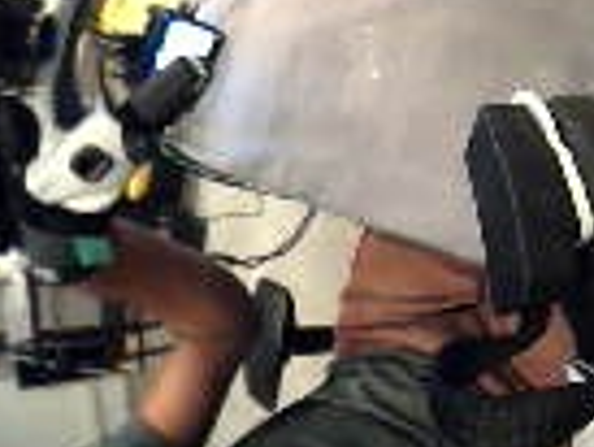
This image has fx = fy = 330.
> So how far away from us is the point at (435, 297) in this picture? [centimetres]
38.4 cm or so.
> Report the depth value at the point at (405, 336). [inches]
I'd estimate 15.7 in.
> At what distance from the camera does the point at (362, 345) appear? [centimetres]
Around 45.0 cm.
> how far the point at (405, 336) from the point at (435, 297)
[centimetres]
Roughly 6.4 cm in a straight line.
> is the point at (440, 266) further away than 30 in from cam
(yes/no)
No
